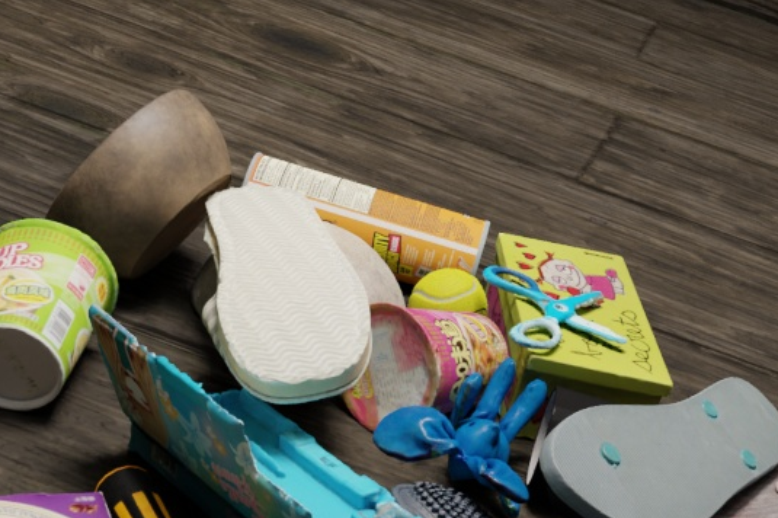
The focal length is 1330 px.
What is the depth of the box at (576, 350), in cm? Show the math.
Opposite edges: (507, 232), (571, 412)
Actual span parallel to the image plane: about 15.8 cm
Span in the image = sqrt((571 - 507)^2 + (412 - 232)^2) = 191 px
Distance from the camera = focal length * actual span / span in the image = 1330 * 15.8 / 191 = 110.0 cm
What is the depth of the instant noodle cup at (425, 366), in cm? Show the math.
Opposite edges: (342, 397), (505, 338)
Actual span parallel to the image plane: about 13.1 cm
Span in the image = sqrt((505 - 342)^2 + (397 - 338)^2) = 173 px
Distance from the camera = focal length * actual span / span in the image = 1330 * 13.1 / 173 = 100.7 cm
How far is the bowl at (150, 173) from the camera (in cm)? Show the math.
Opposite edges: (64, 224), (194, 94)
Actual span parallel to the image plane: about 14.4 cm
Span in the image = sqrt((194 - 64)^2 + (224 - 94)^2) = 184 px
Distance from the camera = focal length * actual span / span in the image = 1330 * 14.4 / 184 = 104.1 cm
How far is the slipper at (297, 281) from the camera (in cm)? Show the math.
Opposite edges: (281, 188), (281, 404)
Actual span parallel to the image plane: about 15.5 cm
Span in the image = 404 - 188 = 216 px
Distance from the camera = focal length * actual span / span in the image = 1330 * 15.5 / 216 = 95.4 cm
